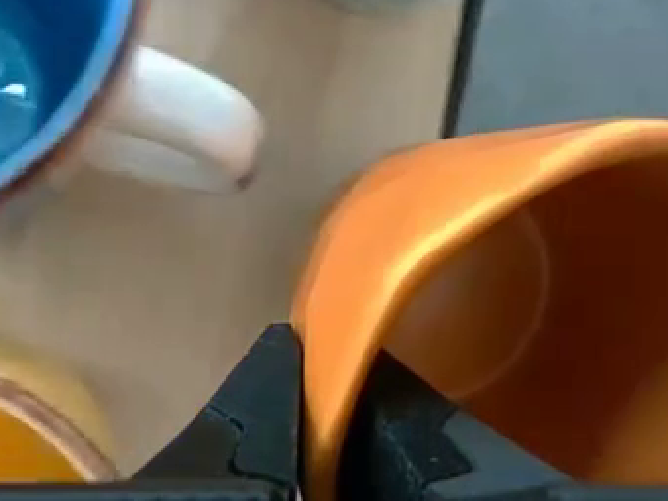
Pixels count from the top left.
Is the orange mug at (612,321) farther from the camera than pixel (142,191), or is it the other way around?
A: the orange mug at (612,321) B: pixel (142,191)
B
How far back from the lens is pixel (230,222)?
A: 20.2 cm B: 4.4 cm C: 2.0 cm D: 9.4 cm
A
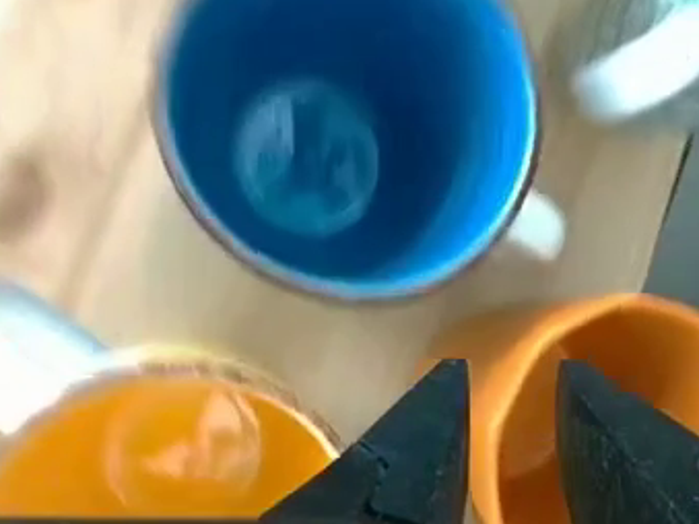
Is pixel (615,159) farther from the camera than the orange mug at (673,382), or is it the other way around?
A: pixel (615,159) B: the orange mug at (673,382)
A
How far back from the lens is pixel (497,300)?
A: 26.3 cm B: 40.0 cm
A
